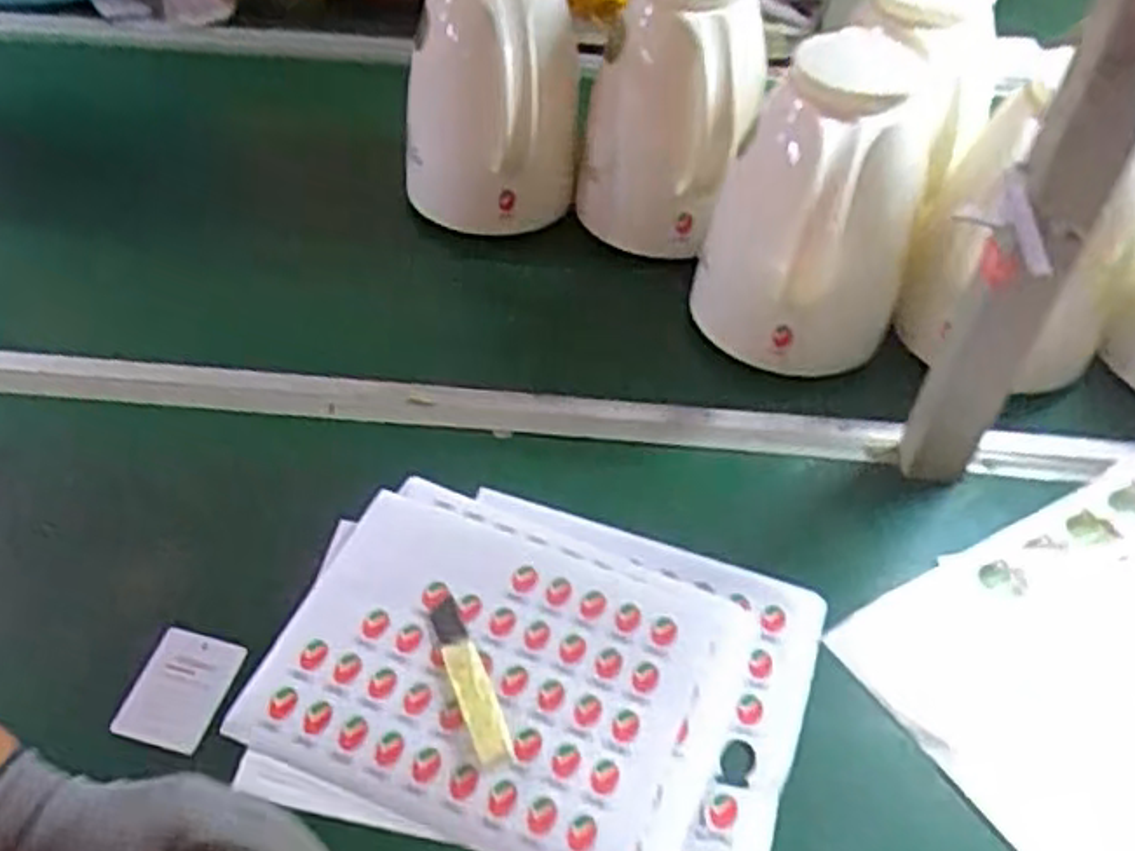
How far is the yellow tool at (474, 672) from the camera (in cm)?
55.3
